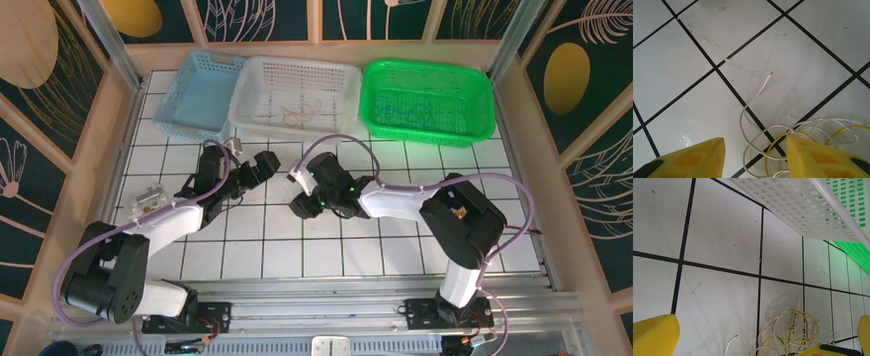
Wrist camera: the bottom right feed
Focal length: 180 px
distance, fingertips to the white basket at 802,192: 13.9 cm
